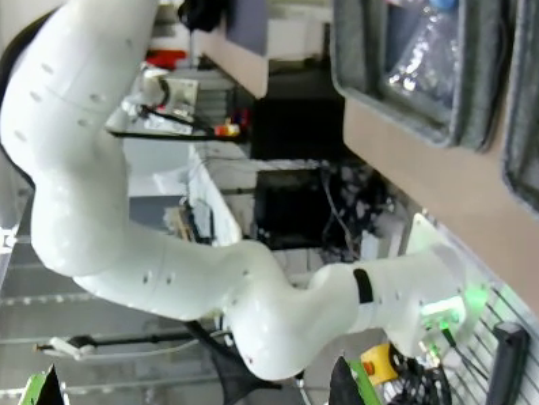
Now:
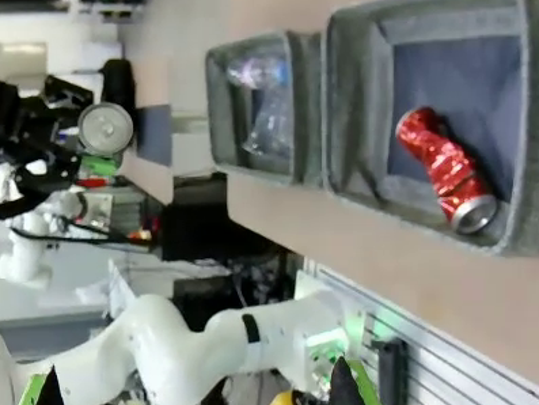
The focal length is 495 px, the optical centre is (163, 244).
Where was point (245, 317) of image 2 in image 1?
[356, 272]
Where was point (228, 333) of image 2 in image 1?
[338, 292]
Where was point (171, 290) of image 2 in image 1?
[254, 181]
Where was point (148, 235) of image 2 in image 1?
[236, 130]
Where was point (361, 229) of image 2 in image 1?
[522, 220]
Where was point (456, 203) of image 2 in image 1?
out of view
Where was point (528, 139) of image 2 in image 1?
out of view
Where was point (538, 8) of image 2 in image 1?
out of view
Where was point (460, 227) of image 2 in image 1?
out of view
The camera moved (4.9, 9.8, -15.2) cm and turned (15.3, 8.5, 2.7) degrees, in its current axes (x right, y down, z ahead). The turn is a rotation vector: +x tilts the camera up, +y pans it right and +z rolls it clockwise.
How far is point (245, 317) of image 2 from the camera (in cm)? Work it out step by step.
Match in image 1: (356, 272)
Lens distortion: too large to triangulate
Depth ≈ 85.7 cm
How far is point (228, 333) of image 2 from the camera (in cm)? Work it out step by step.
Match in image 1: (338, 292)
Lens distortion: too large to triangulate
Depth ≈ 84.3 cm
